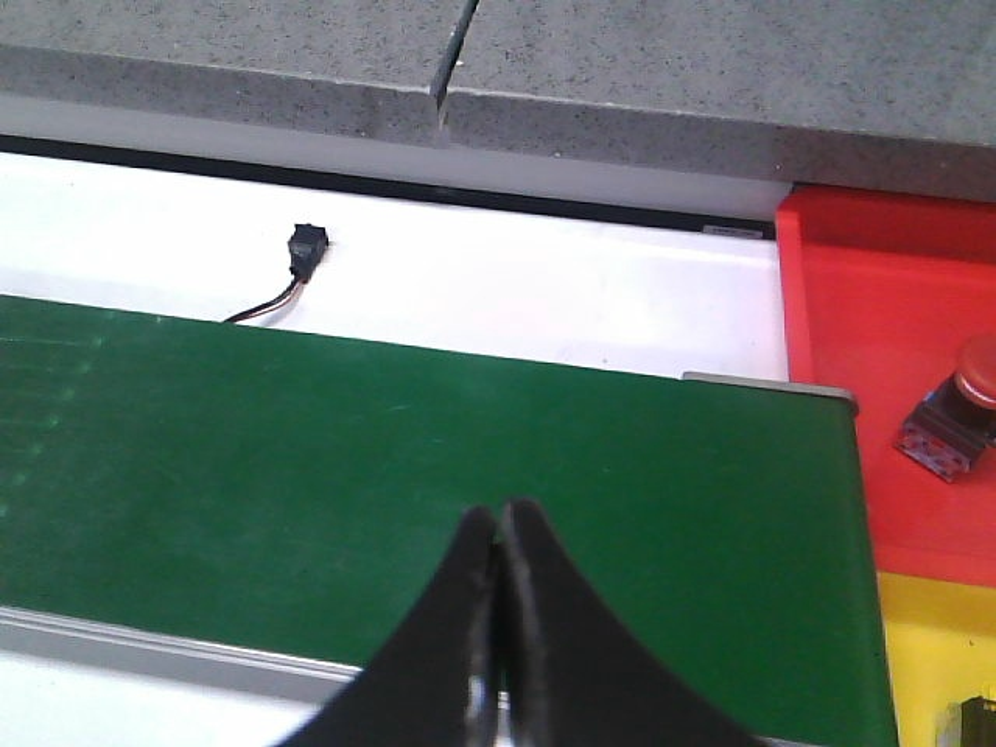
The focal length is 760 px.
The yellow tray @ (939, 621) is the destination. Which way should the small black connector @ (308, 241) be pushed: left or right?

Right.

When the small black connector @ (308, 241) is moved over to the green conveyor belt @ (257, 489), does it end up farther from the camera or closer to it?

Closer.

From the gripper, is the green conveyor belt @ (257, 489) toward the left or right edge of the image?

Left.

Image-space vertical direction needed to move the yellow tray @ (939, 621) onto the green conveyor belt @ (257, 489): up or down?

Up.

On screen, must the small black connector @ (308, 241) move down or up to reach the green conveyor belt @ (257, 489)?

Down.

